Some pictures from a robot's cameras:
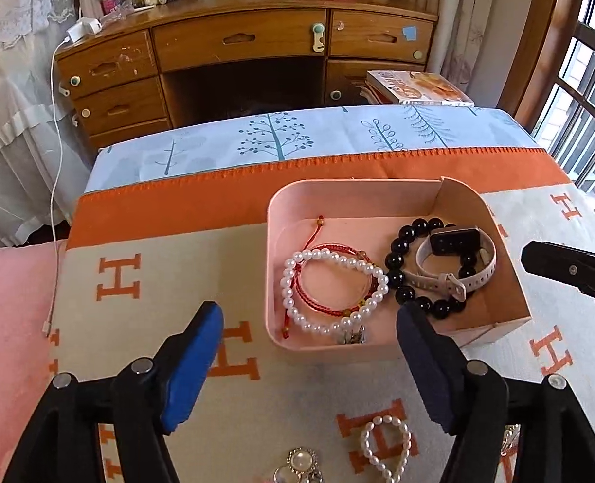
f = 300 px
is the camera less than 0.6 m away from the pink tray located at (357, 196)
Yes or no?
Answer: Yes
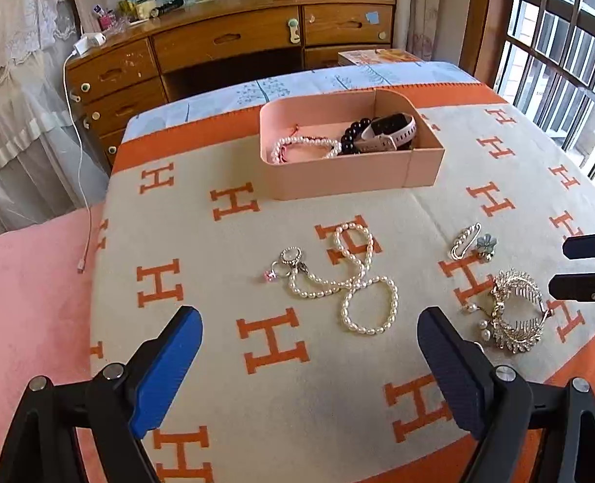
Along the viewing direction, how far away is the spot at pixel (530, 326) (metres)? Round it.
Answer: About 0.19 m
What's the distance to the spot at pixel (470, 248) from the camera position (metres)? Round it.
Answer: About 0.24 m
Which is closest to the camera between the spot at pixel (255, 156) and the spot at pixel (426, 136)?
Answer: The spot at pixel (426, 136)
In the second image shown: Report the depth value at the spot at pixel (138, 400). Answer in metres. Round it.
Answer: About 0.06 m
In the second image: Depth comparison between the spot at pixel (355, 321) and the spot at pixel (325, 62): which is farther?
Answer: The spot at pixel (325, 62)
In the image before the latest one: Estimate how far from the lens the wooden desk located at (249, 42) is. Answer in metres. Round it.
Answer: About 0.69 m
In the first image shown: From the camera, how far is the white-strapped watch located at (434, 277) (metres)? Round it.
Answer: About 0.20 m
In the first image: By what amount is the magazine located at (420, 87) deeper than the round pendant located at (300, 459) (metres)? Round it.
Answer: About 0.48 m
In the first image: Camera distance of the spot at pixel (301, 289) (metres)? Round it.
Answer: About 0.22 m
